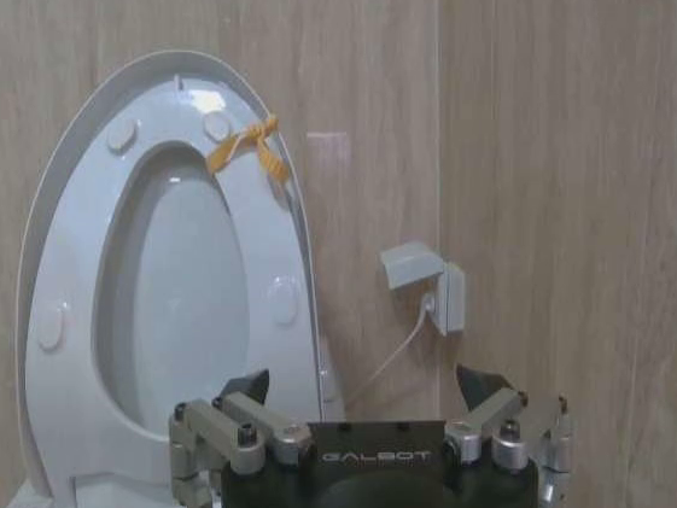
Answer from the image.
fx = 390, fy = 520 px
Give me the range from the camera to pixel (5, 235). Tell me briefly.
The z-distance from the camera to pixel (5, 235) is 786 millimetres.
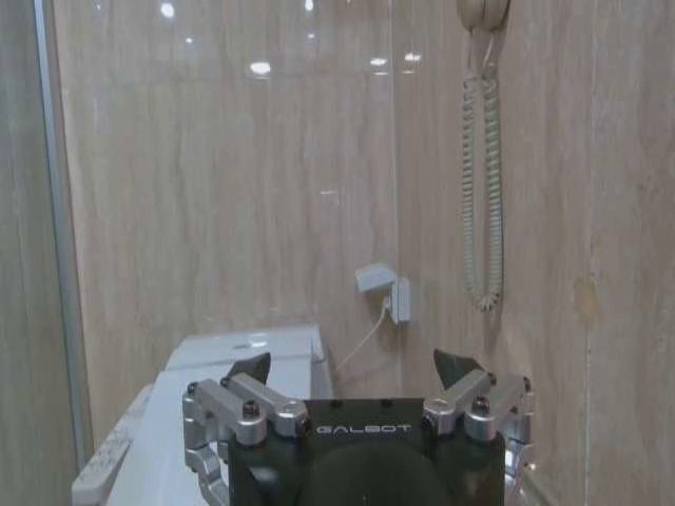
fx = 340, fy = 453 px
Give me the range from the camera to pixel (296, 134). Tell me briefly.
The z-distance from the camera to pixel (296, 134) is 970 millimetres.
